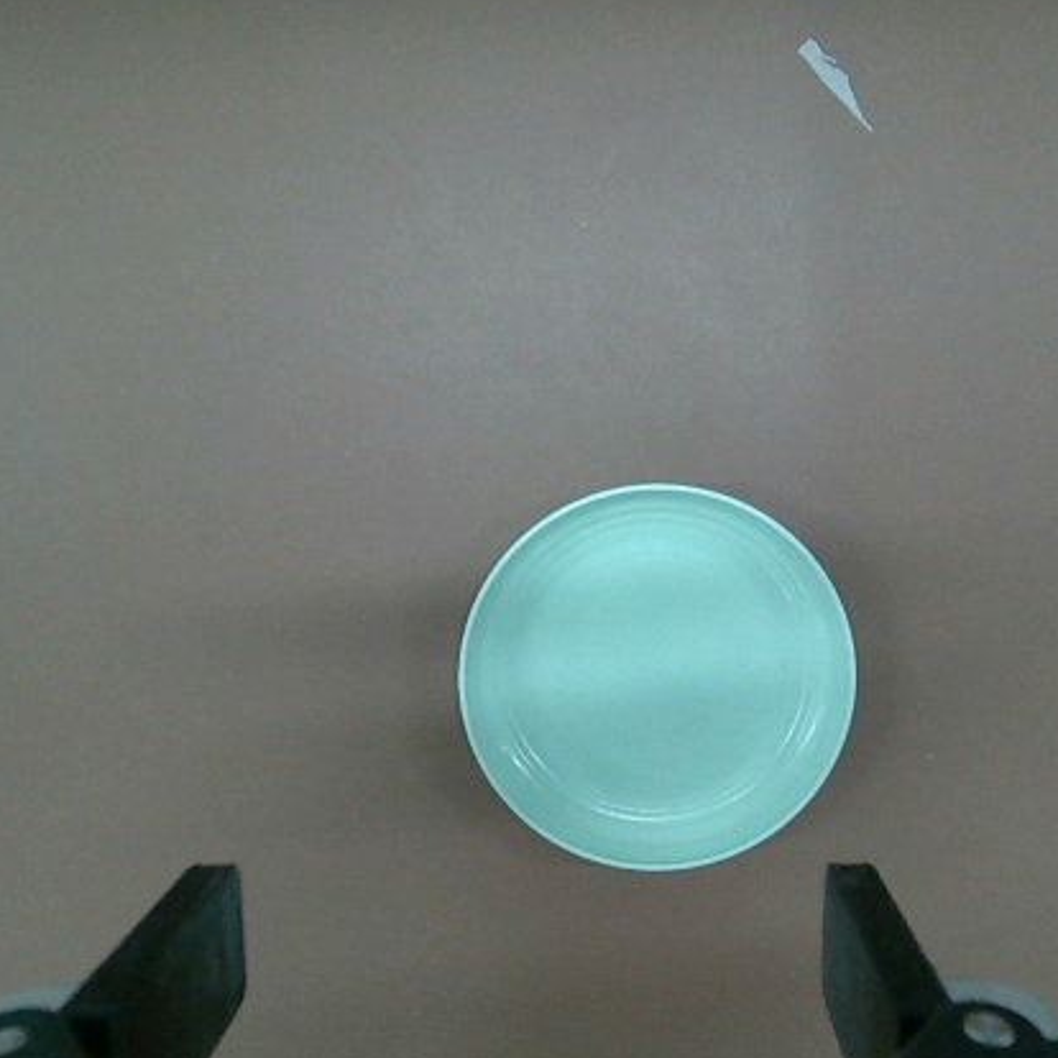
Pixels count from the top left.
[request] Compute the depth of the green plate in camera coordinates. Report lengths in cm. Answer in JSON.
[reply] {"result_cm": 50.9}
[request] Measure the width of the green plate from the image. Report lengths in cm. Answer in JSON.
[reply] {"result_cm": 19.5}
